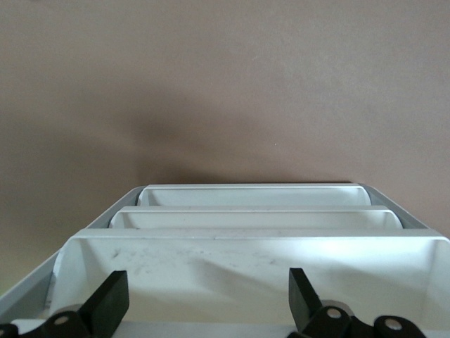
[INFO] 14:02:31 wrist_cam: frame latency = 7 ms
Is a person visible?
No, nobody is visible.
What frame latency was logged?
The logged frame latency was 7 ms.
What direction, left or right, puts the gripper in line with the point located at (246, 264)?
right
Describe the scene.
A white unit with three open, drawer-like compartments stacked in steps sits in front of a plain brownish surface. Two black gripper fingers reach in from the bottom edge. Soft shadows fall on the surface behind the unit.
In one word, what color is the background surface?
Brown
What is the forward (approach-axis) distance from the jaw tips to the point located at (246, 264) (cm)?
2
